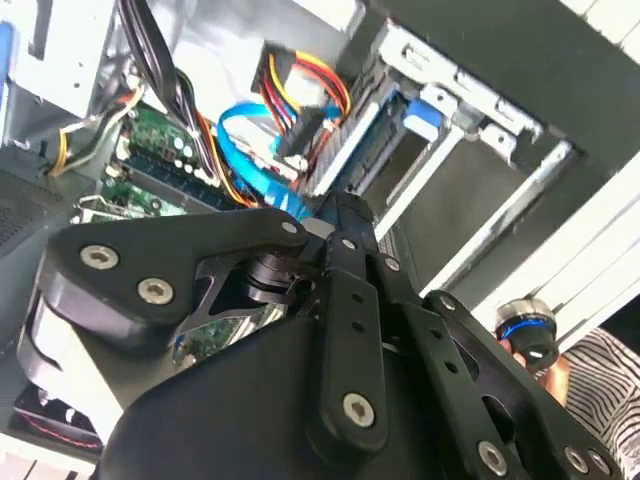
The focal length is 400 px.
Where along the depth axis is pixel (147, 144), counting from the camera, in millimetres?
338 millimetres.
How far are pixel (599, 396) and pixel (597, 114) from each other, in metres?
0.728 metres.
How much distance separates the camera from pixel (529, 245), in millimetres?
193 millimetres.
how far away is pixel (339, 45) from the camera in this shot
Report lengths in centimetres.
30.8 centimetres.
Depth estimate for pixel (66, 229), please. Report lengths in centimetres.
7.3 centimetres.
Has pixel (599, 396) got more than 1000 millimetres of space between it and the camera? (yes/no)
No.
